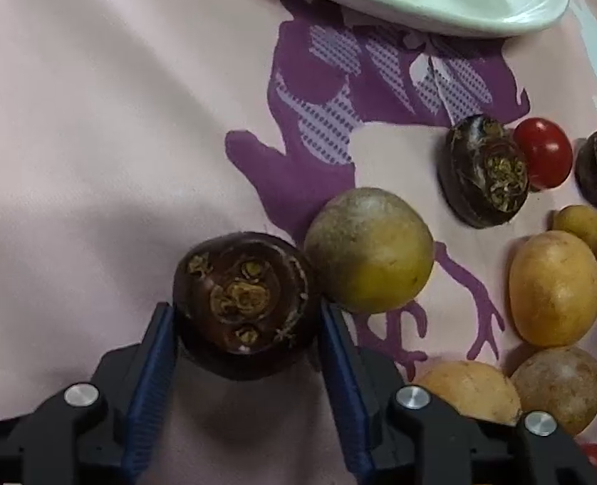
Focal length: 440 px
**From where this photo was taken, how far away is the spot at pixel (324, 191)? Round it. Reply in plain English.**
I'd estimate 6 inches.

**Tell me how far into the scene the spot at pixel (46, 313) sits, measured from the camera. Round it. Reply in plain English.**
That's 5 inches.

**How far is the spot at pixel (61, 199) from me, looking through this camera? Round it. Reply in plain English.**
It's roughly 5 inches from the lens.

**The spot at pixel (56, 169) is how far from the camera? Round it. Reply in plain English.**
Depth: 5 inches.

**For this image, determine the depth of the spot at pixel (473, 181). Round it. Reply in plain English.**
About 6 inches.

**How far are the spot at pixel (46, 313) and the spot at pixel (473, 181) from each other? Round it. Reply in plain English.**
Looks like 6 inches.

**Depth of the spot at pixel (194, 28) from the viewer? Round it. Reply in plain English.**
6 inches.

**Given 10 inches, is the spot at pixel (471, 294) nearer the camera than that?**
yes

